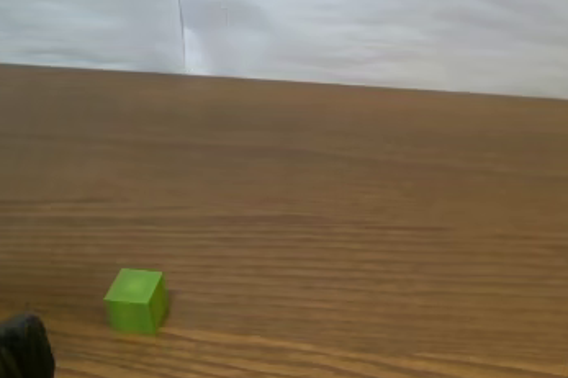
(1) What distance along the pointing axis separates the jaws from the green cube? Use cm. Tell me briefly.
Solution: 16.5 cm from the fingertips.
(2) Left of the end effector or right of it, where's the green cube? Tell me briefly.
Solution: Confirmed: left.
